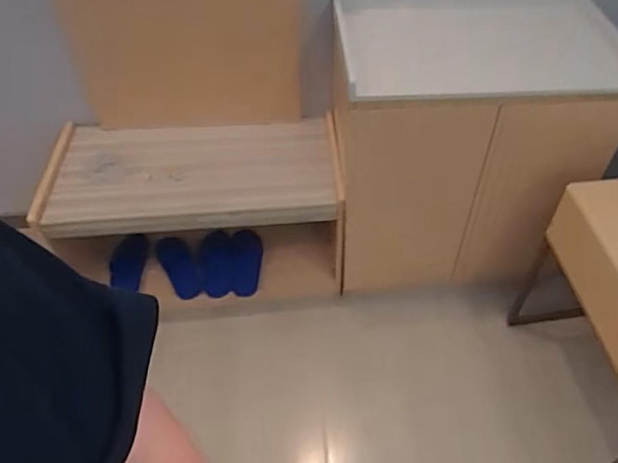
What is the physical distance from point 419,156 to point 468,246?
1.182ft

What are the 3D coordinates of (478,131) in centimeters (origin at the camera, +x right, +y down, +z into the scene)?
(41.7, -24.5, 121.4)

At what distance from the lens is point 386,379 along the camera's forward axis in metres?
1.594

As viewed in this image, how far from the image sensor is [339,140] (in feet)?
4.346

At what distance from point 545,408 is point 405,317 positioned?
1.552 feet

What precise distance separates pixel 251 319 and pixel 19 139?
2.926ft

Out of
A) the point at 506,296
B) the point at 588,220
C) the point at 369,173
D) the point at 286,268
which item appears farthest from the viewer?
the point at 286,268

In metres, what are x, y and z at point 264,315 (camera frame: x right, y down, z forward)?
(-0.132, 0.259, 1.654)

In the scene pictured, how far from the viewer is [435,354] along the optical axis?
1578mm

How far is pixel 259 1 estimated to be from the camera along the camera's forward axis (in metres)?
1.060

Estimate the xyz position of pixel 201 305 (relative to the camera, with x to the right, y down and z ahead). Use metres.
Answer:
(-0.321, 0.225, 1.663)

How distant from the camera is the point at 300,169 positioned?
148.3 centimetres

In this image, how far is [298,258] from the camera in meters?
1.782

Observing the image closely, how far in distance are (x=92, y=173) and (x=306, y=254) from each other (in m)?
0.699

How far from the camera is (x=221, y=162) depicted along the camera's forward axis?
154.1 centimetres

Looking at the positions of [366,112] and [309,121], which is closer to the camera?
[366,112]

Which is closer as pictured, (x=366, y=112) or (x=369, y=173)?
(x=366, y=112)

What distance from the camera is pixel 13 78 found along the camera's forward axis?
1.555 metres

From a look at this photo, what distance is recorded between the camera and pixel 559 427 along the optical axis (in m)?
1.411

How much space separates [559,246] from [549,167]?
0.735ft

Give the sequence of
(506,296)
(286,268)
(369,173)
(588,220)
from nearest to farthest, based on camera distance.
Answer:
(588,220)
(369,173)
(506,296)
(286,268)

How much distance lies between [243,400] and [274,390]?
0.307 feet

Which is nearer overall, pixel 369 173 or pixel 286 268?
pixel 369 173
